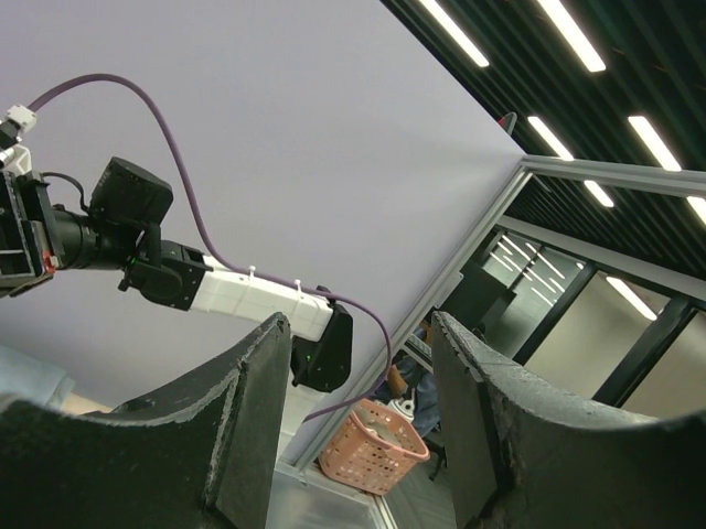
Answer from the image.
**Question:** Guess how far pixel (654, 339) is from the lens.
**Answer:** 3.84 meters

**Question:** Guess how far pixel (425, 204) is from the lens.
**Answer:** 0.95 meters

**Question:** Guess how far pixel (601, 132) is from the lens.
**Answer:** 2.87 meters

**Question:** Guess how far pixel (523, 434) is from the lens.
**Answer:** 0.06 meters

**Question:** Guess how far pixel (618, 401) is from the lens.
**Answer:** 3.82 meters

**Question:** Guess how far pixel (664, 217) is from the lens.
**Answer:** 3.32 meters

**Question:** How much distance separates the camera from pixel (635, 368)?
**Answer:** 3.84 meters

